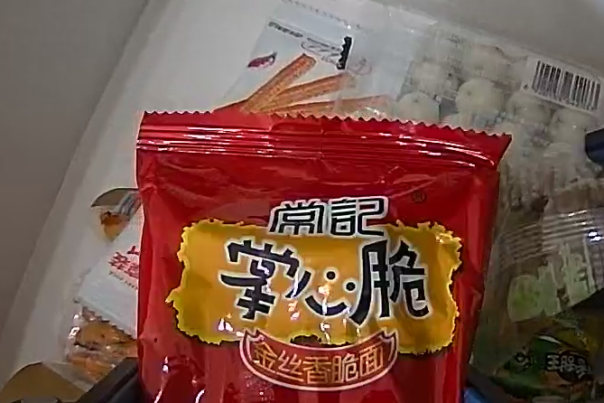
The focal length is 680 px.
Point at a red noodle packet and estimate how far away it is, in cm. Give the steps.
Pixel: (310, 276)
Opposite edges: (138, 343), (468, 348)
Size in pixels = sqrt((468 - 138)^2 + (348 - 343)^2) = 330 px
Actual size: about 6.7 cm
Distance = focal length * actual size / size in pixels = 680 * 6.7 / 330 = 13.8 cm
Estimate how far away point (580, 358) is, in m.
0.197
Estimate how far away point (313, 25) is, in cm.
25.4
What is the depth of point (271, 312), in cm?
13.5
